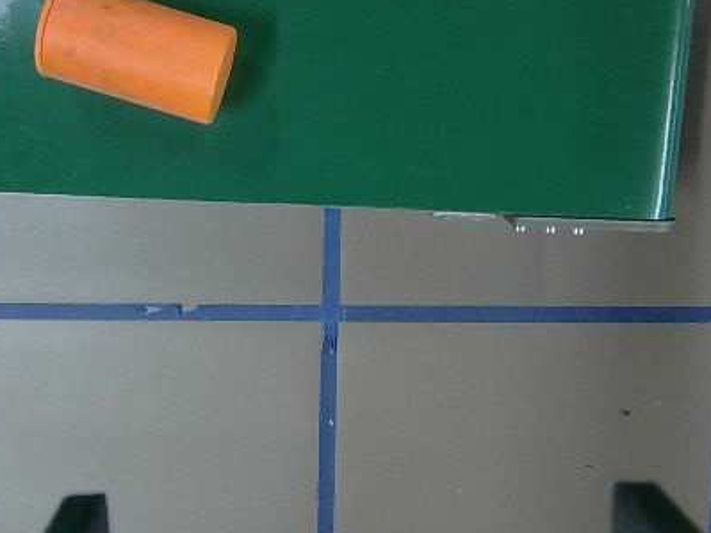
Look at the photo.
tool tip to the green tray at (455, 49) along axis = 24.4 centimeters
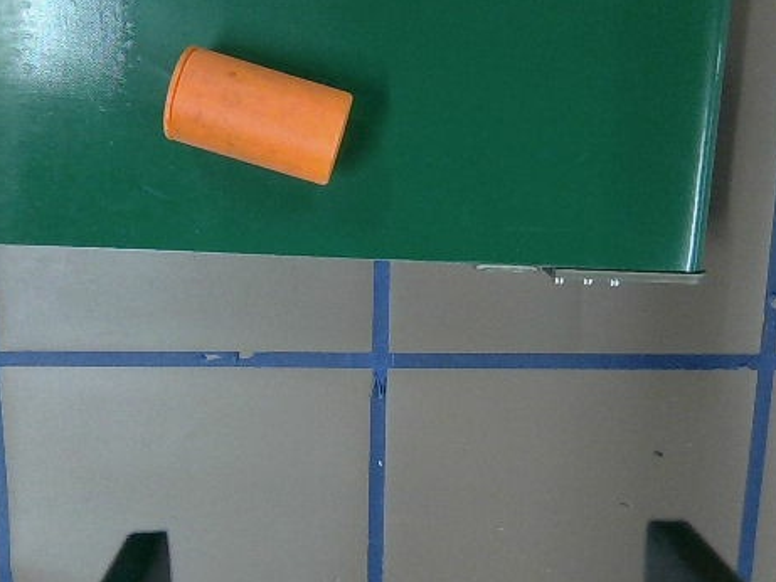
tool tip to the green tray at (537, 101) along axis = 24.3 centimeters
